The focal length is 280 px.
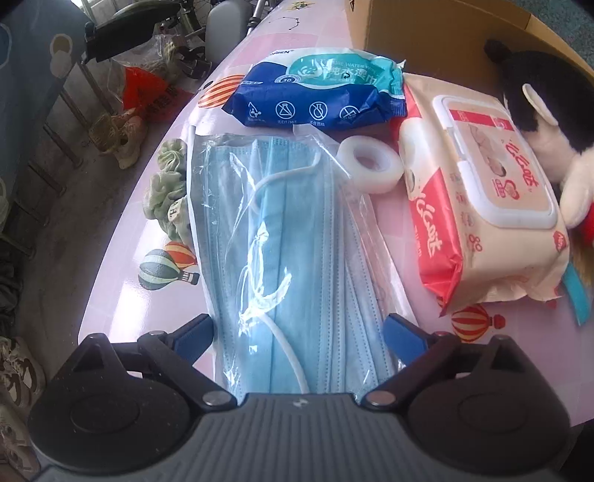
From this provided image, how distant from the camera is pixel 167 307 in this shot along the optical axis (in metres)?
0.17

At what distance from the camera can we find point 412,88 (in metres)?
0.17

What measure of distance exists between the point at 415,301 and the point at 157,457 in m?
0.16

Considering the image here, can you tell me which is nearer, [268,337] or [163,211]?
[268,337]

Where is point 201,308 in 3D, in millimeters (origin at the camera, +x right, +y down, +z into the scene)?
(-64, 36, 170)

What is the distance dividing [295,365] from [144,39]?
92.8 centimetres

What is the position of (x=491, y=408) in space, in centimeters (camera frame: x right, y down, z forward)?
(4.7, 3.8, 4.8)

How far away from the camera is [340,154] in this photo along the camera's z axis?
0.19 m

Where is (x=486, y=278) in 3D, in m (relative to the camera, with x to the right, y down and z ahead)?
(0.103, 0.014, 0.127)

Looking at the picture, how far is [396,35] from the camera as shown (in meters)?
0.19

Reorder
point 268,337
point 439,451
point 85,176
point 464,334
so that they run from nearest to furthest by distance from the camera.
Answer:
1. point 439,451
2. point 268,337
3. point 464,334
4. point 85,176

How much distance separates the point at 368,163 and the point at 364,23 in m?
0.15

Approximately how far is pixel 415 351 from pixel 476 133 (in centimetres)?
15.4

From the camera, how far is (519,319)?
0.513 feet

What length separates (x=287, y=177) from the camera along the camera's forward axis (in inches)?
6.45

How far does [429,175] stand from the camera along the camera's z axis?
0.488 feet

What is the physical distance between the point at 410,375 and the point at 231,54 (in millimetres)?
429

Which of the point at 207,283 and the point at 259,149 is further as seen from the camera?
the point at 259,149

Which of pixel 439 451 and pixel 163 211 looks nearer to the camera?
pixel 439 451

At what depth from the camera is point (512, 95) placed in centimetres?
14.5

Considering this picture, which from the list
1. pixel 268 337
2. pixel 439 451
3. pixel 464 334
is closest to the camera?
pixel 439 451

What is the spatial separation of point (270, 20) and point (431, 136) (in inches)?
15.11

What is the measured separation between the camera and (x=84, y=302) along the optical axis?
0.68 m
